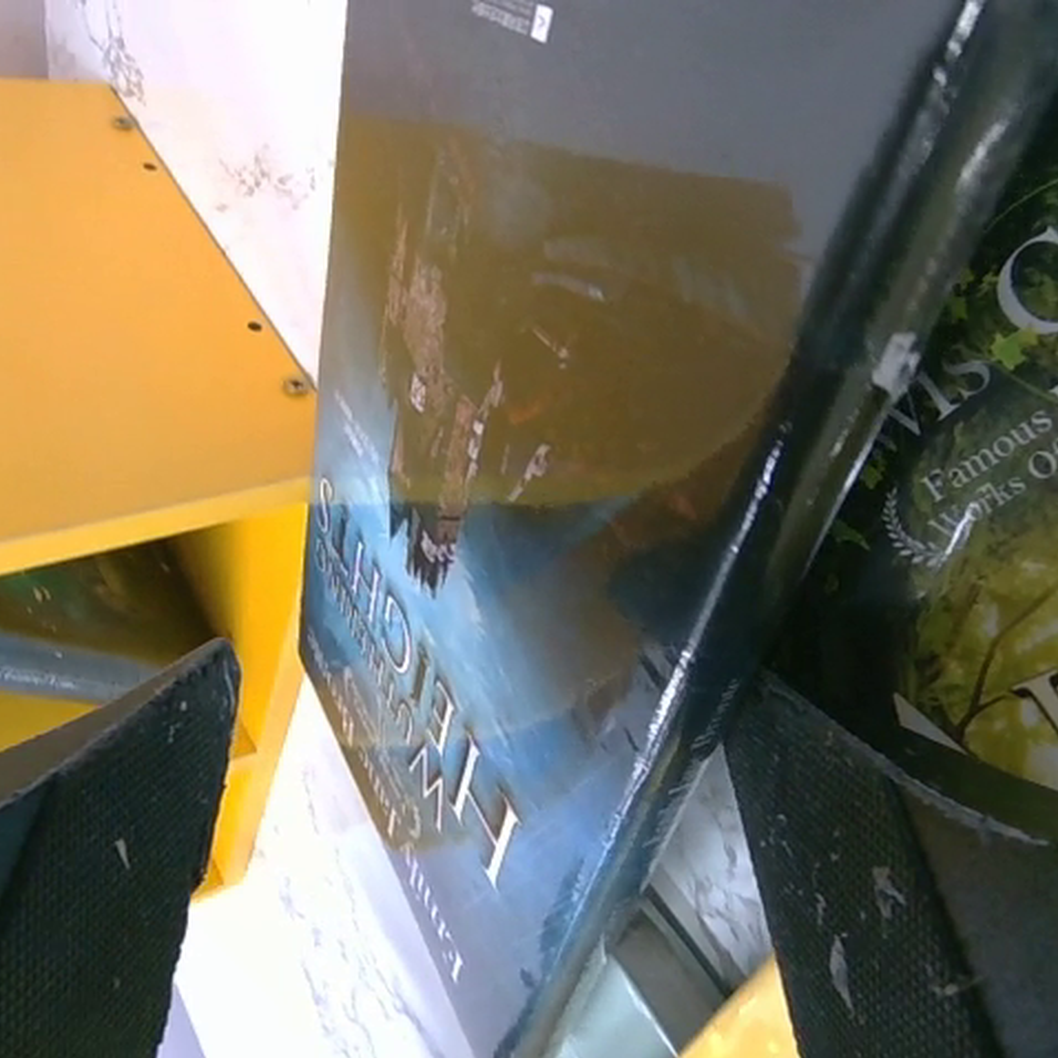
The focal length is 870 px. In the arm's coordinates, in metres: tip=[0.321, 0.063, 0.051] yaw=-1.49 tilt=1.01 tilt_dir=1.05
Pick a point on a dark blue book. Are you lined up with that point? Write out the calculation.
Dark blue book: pixel (651, 244)
Going straight down, the gripper lands at: (510, 641)
Error right in the image ≈ 0.033 m
Error up in the image ≈ 0.068 m
Image right, in the arm's axes = (cos(yaw), sin(yaw)) = (cos(-1.49), sin(-1.49)) = (0.081, -0.997)
Image up, in the arm's axes = (-sin(yaw), cos(yaw)) = (0.997, 0.081)
Move = error right * image right + error up * image up = 0.033 * (0.081, -0.997) + 0.068 * (0.997, 0.081) = (0.070, -0.027) m
Target = tip + move = (0.321, 0.063) + (0.070, -0.027) = (0.391, 0.036) m
Distance to move = sqrt(0.070^2 + (-0.027)^2) = 0.075 m
Lined up (within 0.02 m)? 0.075 >= 0.02, so no
